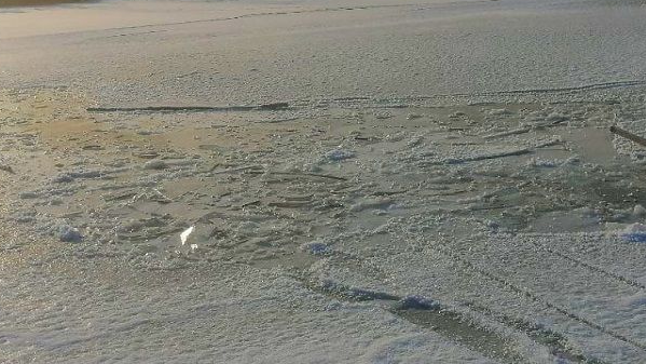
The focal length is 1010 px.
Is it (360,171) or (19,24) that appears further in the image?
(19,24)

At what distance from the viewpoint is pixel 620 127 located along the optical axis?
197 inches

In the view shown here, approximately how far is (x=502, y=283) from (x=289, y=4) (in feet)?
36.0

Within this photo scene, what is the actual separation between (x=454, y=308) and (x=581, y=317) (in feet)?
1.27

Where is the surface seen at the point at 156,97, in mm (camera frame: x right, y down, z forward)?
(-1077, -546, 6726)

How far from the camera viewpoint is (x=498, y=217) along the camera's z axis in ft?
12.8

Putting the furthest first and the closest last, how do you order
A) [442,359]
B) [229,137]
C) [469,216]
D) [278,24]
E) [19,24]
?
[19,24]
[278,24]
[229,137]
[469,216]
[442,359]

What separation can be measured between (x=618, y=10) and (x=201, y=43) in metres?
4.27

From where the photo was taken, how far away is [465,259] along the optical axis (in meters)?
3.45

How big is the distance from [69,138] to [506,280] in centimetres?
313

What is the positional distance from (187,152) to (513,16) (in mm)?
5902

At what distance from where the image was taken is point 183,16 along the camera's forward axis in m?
12.9

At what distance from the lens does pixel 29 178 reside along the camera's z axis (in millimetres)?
4766

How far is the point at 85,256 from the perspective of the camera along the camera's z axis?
369 centimetres

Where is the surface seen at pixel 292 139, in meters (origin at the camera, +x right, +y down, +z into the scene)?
(-0.15, -0.22, 5.33)

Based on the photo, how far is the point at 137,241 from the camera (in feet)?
12.6

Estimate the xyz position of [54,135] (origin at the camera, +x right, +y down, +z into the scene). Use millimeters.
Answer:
(-1475, -252, 5722)

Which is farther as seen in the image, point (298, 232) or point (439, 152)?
point (439, 152)

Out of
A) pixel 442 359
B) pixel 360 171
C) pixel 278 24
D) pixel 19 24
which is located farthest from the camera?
pixel 19 24

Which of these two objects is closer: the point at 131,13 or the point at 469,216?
the point at 469,216

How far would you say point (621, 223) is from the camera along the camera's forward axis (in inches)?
147

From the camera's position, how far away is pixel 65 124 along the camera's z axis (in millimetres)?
6017

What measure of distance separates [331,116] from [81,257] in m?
2.45
